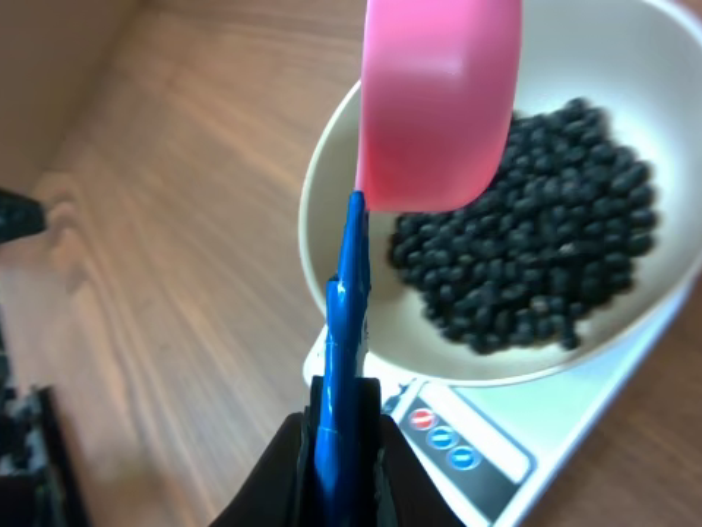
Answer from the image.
the depth at point (88,483)?
Options: 20.9 cm | 94.8 cm | 9.8 cm | 44.5 cm
44.5 cm

Estimate the distance between the camera and point (443,22).
Options: 18.8 cm | 10.7 cm | 33.0 cm | 6.1 cm
10.7 cm

Is point (342,185) nearer to the camera than point (378,27), or the other way round?
Options: point (342,185) | point (378,27)
point (378,27)

the depth at point (417,59)?
Options: 22.2 cm | 5.2 cm | 45.7 cm | 10.8 cm
10.8 cm

If you stretched a string from point (132,417) straight to point (88,483), how long would it be?
Options: 4.2 cm | 8.4 cm
8.4 cm

What distance separates point (427,166) from the camera?
Options: 60.7 cm | 12.1 cm | 20.7 cm | 35.5 cm
12.1 cm

What distance separates point (132,417) from the camera?
Options: 22.0 cm | 43.3 cm
43.3 cm

Point (342,185) to point (378,27), how far?
Options: 24.8 cm | 7.8 cm | 13.9 cm
13.9 cm

